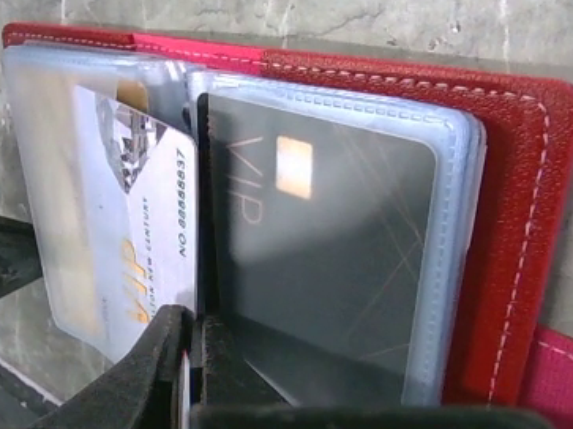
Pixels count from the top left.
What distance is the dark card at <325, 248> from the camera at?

The depth is 119 mm.

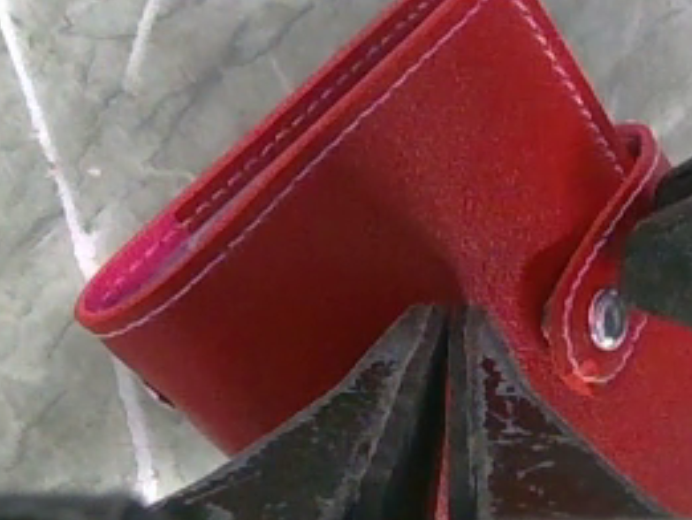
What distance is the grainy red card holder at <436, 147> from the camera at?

The depth is 144 mm.

